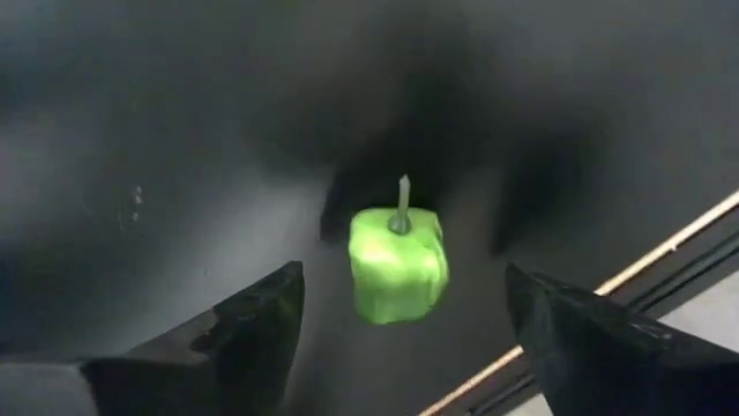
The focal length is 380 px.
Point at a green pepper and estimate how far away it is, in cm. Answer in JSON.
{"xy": [398, 265], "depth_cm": 9.8}
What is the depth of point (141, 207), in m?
0.128
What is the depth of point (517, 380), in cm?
14.5
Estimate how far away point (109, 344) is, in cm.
15.8
